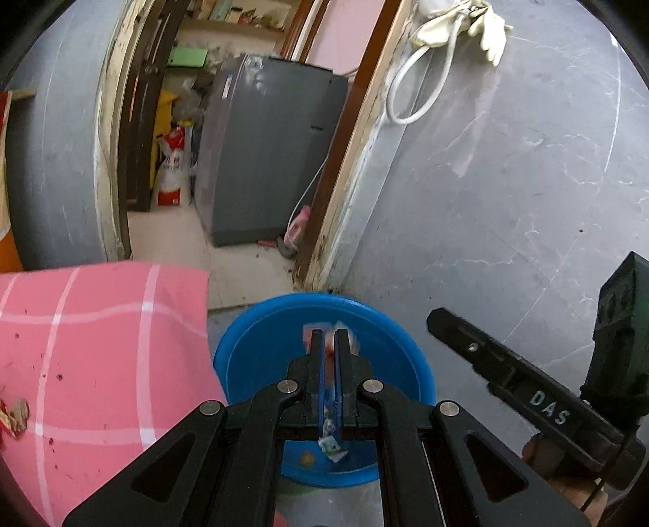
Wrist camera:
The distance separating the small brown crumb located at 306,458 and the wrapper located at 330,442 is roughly 6 centimetres.
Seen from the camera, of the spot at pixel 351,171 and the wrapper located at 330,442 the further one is the spot at pixel 351,171.
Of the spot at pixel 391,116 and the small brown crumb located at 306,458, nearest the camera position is the small brown crumb located at 306,458.
